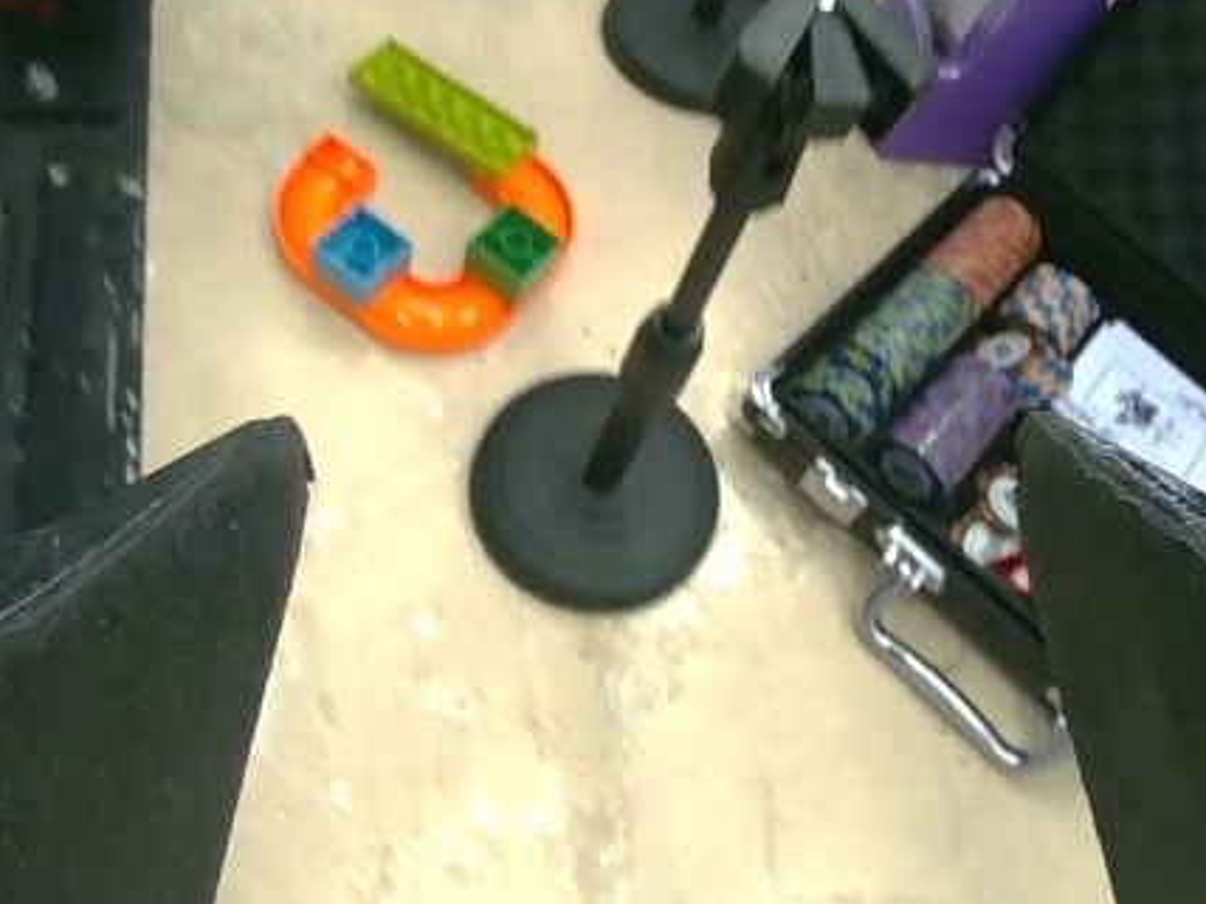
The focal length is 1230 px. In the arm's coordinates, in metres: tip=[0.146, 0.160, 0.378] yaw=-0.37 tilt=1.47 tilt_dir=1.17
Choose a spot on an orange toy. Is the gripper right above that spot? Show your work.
Orange toy: pixel (432, 305)
Going straight down, the gripper lands: below the picture
Offset right in the picture ~ -0.031 m
Offset up in the picture ~ 0.262 m
Picture right, in the arm's axes = (cos(yaw), sin(yaw)) = (cos(-0.37), sin(-0.37)) = (0.932, -0.362)
Picture up, in the arm's axes = (-sin(yaw), cos(yaw)) = (0.362, 0.932)
Move = offset right * picture right + offset up * picture up = -0.031 * (0.932, -0.362) + 0.262 * (0.362, 0.932) = (0.066, 0.255) m
New position = tip + move = (0.146, 0.160) + (0.066, 0.255) = (0.212, 0.415) m
Distance to move = sqrt(0.066**2 + 0.255**2) = 0.263 m
Lined up (within 0.02 m)? 0.263 >= 0.02, so no
